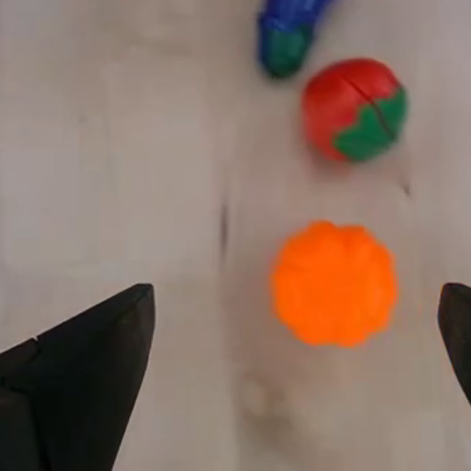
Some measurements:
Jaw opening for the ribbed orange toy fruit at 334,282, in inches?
1.9in.
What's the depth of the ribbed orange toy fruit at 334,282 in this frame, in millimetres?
170mm.
